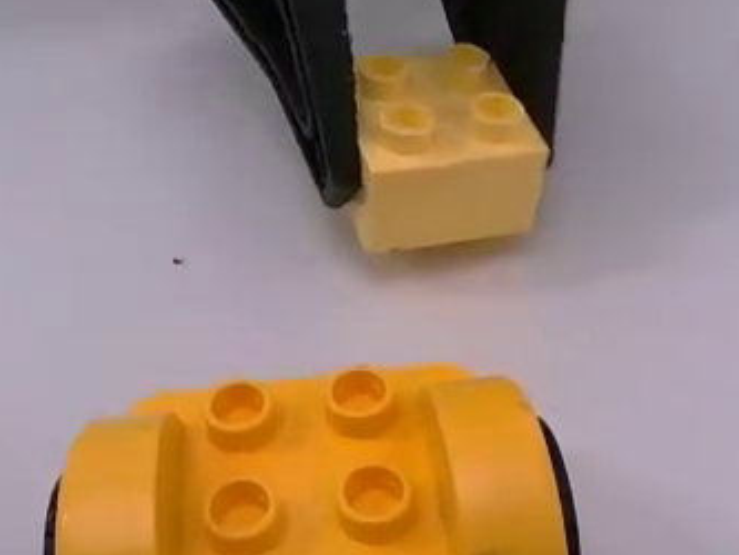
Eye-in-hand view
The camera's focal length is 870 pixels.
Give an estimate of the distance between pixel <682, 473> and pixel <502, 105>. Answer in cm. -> around 7.2 cm
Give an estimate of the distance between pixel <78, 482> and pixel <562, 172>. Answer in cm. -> around 13.1 cm
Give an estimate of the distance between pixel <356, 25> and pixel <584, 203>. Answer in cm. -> around 10.1 cm
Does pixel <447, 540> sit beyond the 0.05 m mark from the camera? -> yep
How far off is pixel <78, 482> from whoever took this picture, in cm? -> around 9.8 cm
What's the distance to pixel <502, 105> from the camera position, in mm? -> around 163 mm
